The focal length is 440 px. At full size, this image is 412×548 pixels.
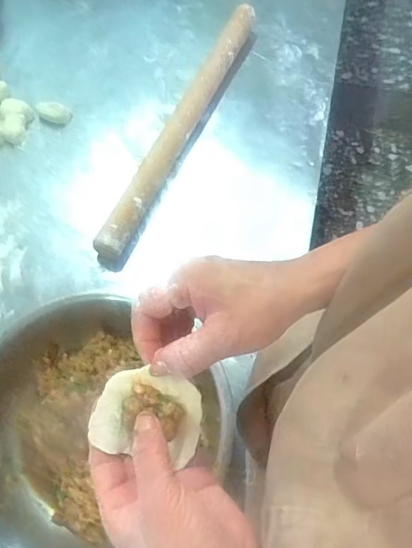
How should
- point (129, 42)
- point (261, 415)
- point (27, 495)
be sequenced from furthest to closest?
point (129, 42), point (27, 495), point (261, 415)

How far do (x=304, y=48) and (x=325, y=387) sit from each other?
2.339ft

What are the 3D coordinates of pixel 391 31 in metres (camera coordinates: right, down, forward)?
(0.871, -1.141, 2.121)

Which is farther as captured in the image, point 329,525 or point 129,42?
point 129,42

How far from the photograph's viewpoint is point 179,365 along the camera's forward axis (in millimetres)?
263

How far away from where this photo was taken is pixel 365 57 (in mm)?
2046

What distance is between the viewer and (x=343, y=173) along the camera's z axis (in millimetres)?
1708

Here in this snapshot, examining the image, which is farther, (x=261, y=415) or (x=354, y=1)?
(x=354, y=1)

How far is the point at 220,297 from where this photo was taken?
0.862ft

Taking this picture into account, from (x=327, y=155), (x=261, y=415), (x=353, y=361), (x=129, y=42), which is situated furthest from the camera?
(x=327, y=155)

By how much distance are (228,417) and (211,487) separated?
14.1cm

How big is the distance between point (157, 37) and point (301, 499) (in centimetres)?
78.4

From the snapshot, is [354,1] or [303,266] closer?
[303,266]

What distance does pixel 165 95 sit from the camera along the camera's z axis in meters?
0.73

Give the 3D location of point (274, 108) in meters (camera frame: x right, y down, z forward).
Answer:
(0.110, -0.266, 0.717)

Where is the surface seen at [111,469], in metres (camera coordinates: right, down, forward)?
(-0.061, 0.126, 0.281)

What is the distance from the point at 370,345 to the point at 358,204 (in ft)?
5.01

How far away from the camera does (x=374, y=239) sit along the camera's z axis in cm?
24.4

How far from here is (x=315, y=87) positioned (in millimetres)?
740

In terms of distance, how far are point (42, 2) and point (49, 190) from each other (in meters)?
0.42

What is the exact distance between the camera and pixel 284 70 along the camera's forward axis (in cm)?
75.6

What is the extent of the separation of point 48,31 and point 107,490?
0.80 m

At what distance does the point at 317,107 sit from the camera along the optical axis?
28.41 inches
